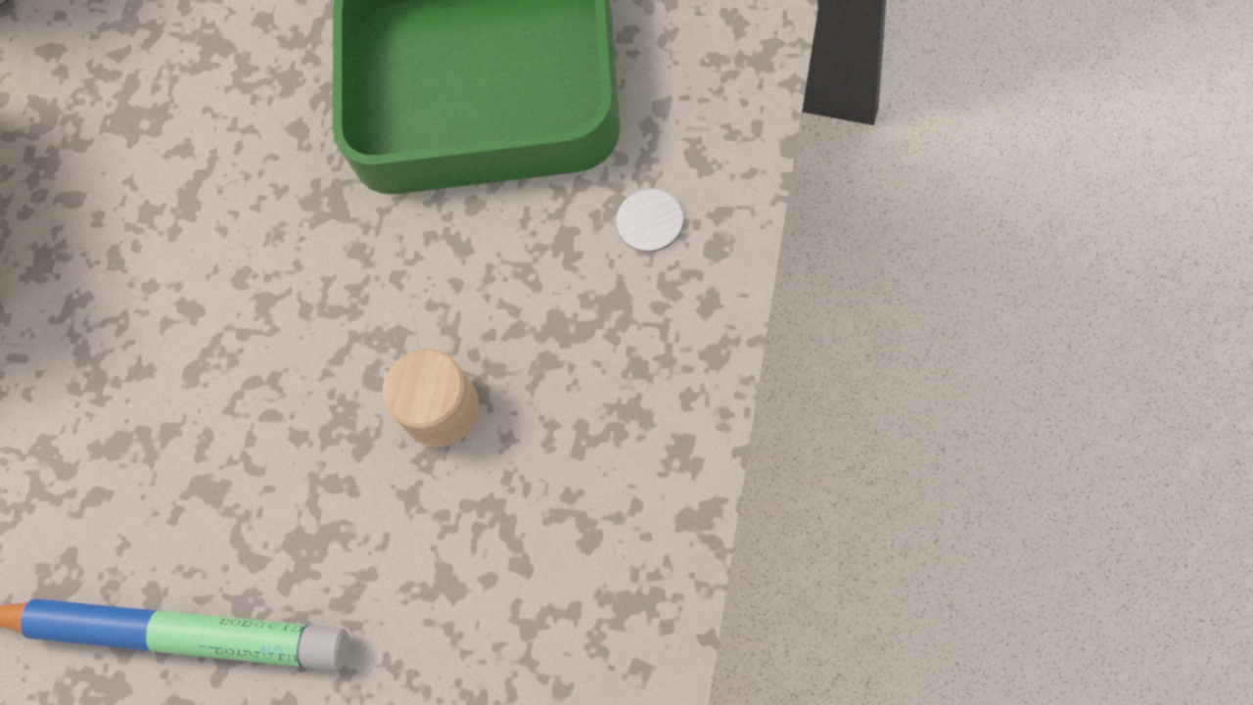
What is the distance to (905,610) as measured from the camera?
1.212m

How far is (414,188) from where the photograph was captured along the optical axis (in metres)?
0.536

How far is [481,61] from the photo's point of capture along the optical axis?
55.1cm

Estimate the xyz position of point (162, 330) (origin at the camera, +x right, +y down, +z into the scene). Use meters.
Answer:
(-0.170, -0.008, 0.532)

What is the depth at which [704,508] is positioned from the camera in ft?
1.586

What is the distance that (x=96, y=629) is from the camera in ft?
1.581

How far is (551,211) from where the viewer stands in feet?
1.735

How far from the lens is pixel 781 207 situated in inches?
20.38

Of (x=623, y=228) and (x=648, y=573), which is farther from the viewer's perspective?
(x=623, y=228)

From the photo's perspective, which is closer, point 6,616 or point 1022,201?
point 6,616

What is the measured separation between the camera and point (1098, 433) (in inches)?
48.92

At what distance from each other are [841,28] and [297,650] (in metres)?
0.894

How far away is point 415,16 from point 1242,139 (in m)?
0.994

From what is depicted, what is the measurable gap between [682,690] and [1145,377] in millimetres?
904

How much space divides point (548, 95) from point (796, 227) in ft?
2.702

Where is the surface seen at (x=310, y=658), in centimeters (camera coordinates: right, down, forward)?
(-10.2, 9.9, 47.1)

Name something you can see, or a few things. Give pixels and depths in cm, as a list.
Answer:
- marker (179, 633): 47.8 cm
- coin (649, 220): 52.0 cm

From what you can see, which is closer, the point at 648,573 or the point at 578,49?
the point at 648,573
